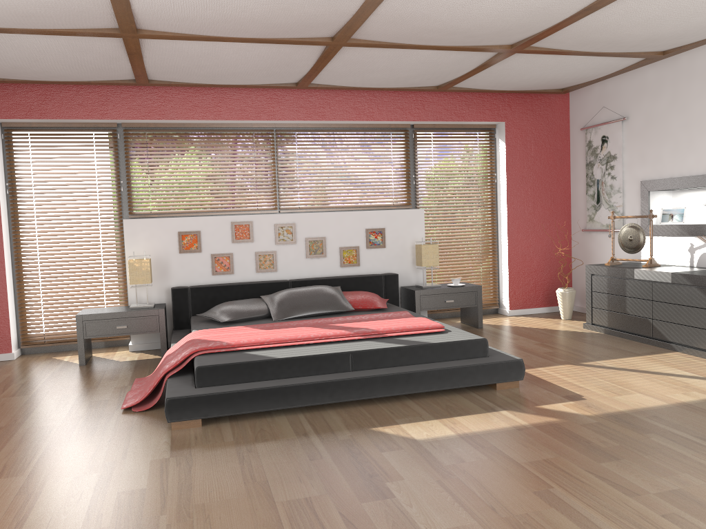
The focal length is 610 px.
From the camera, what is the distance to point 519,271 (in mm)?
6701

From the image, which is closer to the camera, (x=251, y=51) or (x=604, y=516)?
(x=604, y=516)

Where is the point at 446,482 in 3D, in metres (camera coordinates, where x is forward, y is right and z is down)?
(2.54, 0.39, 0.91)

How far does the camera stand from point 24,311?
5579 millimetres

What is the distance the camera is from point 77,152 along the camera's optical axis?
221 inches

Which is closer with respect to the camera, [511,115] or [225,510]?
[225,510]

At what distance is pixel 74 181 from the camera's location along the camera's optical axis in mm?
5608

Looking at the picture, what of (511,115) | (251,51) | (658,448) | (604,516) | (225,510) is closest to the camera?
(604,516)

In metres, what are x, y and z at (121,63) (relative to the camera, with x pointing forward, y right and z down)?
(4.62, -1.75, -1.52)

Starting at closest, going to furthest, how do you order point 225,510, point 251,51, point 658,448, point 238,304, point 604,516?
point 604,516 < point 225,510 < point 658,448 < point 251,51 < point 238,304

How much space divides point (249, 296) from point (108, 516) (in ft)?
11.0

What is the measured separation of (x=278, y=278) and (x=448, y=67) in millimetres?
2464

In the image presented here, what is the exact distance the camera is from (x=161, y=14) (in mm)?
3588

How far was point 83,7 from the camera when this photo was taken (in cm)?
342

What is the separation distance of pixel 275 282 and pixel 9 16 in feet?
9.82

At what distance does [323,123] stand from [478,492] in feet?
14.7

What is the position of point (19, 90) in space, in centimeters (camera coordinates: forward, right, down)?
(530, -289, -151)

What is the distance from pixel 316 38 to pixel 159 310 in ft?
8.45

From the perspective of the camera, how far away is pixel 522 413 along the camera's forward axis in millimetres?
3387

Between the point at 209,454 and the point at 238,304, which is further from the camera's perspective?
the point at 238,304

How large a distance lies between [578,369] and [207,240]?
134 inches

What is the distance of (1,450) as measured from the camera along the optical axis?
314 centimetres

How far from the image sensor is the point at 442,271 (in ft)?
21.8
